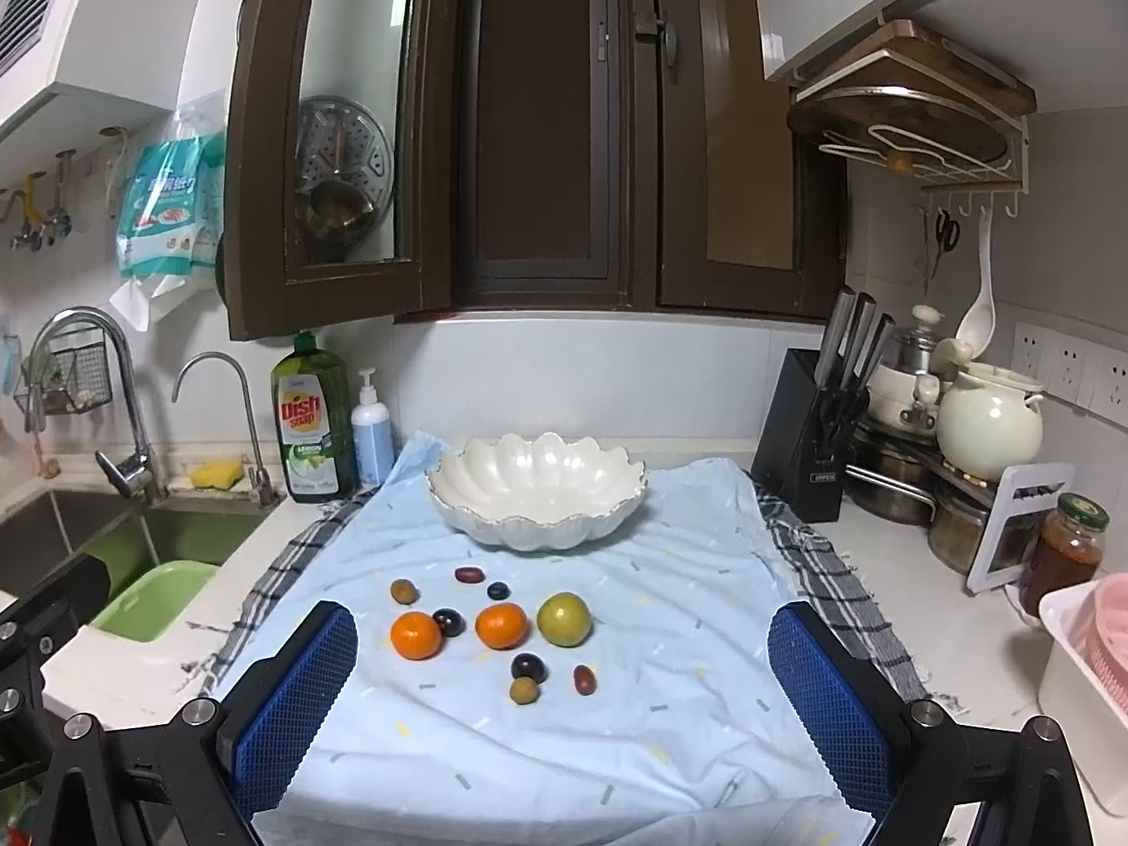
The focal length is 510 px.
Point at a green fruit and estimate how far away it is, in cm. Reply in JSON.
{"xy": [562, 619], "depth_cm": 42.3}
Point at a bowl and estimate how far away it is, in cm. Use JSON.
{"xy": [548, 494], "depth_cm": 72.1}
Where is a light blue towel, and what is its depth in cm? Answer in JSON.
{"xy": [689, 771], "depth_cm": 29.2}
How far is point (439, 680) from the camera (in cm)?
39.0
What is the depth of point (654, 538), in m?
0.616
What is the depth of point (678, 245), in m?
0.758
